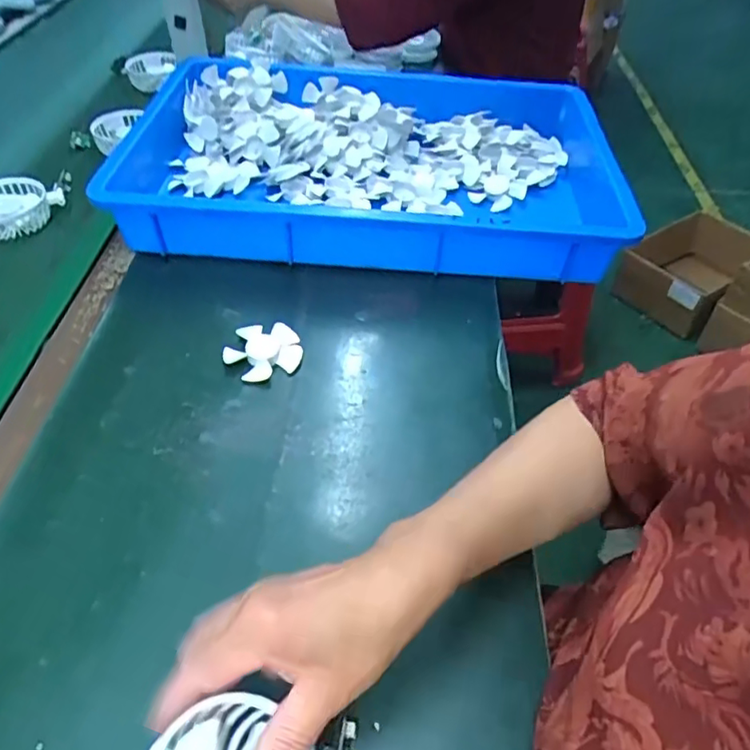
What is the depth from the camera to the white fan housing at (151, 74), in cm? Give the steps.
Opposite edges: (122, 69), (174, 69)
Actual span across the view ≈ 8.8 cm
Apparent span = 174 − 122 = 52 px
Focal length ≈ 570 px
Depth = focal length × actual span / apparent span = 570 × 8.8 / 52 = 96.5 cm
